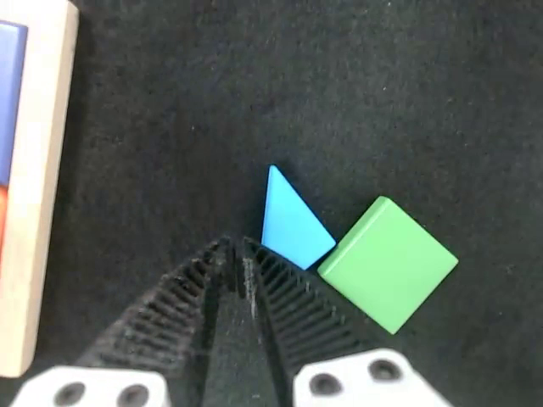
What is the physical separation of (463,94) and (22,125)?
0.488 feet

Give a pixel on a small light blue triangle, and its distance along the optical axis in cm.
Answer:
[289, 220], 13.0 cm

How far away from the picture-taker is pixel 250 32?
0.13 m

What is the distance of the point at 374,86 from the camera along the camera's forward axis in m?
0.13

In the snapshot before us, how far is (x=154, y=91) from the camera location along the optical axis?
0.13 m

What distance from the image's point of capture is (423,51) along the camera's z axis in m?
0.13

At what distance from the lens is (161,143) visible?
0.13 metres

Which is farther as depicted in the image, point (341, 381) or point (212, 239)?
point (212, 239)

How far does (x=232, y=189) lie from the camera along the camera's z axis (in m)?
0.14

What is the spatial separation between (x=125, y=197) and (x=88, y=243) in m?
0.02

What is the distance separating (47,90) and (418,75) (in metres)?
0.12

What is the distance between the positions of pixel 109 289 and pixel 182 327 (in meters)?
0.06

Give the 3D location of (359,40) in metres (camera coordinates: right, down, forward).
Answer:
(0.032, -0.054, 0.132)

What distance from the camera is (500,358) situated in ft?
0.50

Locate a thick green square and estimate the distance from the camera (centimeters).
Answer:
(389, 262), 13.5 centimeters

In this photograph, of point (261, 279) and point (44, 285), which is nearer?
point (261, 279)

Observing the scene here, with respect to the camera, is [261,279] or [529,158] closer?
[261,279]

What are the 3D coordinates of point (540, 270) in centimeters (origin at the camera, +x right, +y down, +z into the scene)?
(10.5, 2.8, 14.8)

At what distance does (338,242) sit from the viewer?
0.461ft
